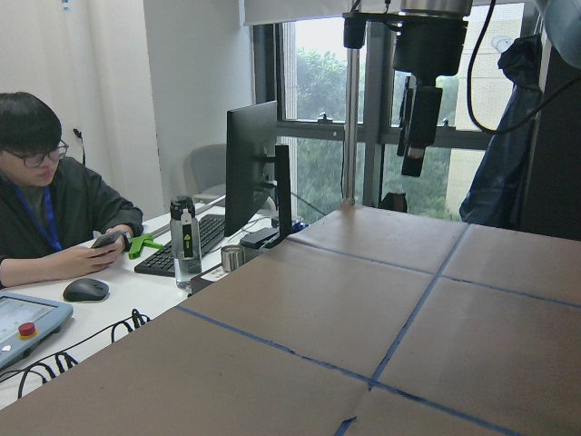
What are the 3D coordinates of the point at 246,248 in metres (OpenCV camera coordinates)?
(-0.133, 0.084, 1.260)

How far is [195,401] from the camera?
569mm

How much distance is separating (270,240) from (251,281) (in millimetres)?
404

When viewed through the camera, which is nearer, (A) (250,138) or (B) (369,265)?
(B) (369,265)

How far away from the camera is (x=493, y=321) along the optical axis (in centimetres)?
76.0

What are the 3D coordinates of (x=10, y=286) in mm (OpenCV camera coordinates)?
(-725, 171, 1087)

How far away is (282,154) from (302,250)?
311mm

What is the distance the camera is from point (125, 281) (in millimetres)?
1127

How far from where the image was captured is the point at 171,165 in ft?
7.93

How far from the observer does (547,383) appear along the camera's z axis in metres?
0.60

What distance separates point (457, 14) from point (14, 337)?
94.2 centimetres

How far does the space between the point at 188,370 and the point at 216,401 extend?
3.25 inches

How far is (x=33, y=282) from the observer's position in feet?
3.63

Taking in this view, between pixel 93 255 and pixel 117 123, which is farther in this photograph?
pixel 117 123

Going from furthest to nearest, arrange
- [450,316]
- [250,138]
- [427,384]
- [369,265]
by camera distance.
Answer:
1. [250,138]
2. [369,265]
3. [450,316]
4. [427,384]

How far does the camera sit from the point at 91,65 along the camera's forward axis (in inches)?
90.86

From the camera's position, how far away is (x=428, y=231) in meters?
1.20

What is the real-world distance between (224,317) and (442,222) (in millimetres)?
791

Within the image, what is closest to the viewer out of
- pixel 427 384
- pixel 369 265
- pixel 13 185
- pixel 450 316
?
pixel 427 384

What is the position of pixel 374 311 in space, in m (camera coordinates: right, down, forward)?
(0.156, 0.170, 0.790)

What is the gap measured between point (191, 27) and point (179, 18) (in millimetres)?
98

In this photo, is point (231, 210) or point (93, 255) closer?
point (231, 210)

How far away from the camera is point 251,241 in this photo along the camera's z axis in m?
1.33
